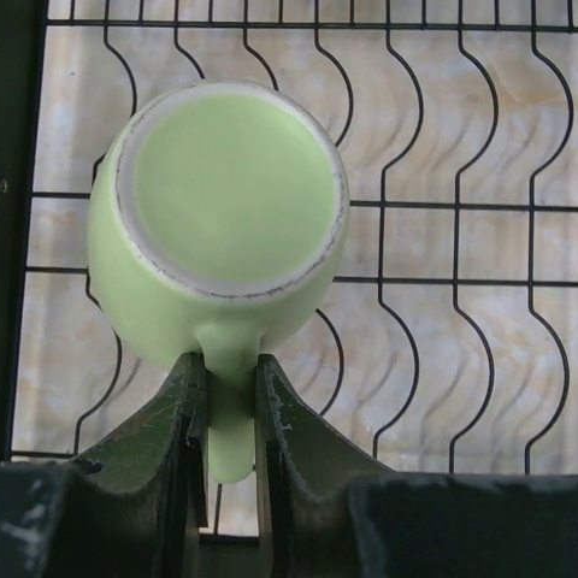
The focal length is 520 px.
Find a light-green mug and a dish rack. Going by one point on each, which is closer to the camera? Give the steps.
Light-green mug: at (214, 237), depth ≈ 11.9 cm
Dish rack: at (488, 354), depth ≈ 26.6 cm
Depths: 11.9 < 26.6
Closer: light-green mug
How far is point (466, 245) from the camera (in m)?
0.271
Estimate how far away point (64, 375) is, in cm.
27.5
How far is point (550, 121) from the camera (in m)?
0.273
